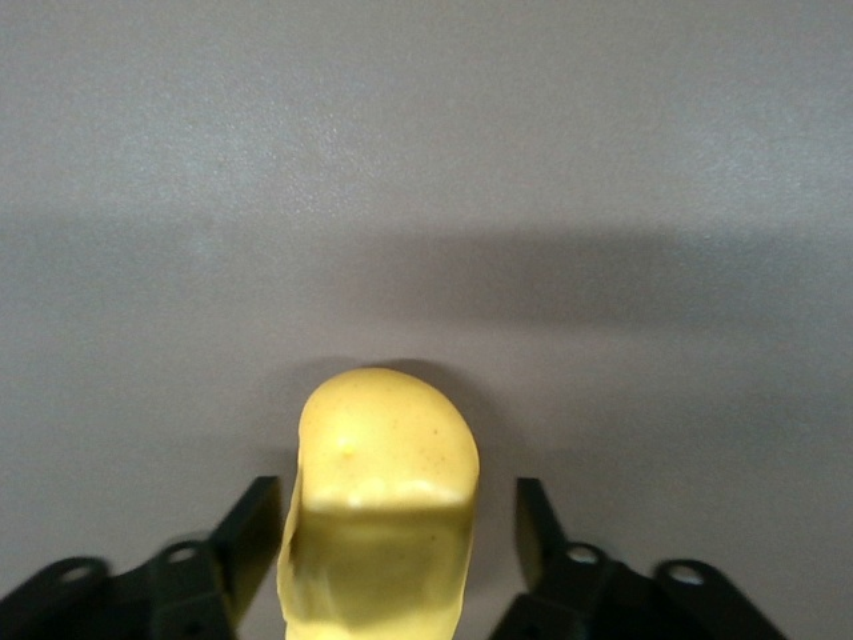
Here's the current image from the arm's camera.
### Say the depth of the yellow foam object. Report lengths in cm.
~13.1 centimeters.

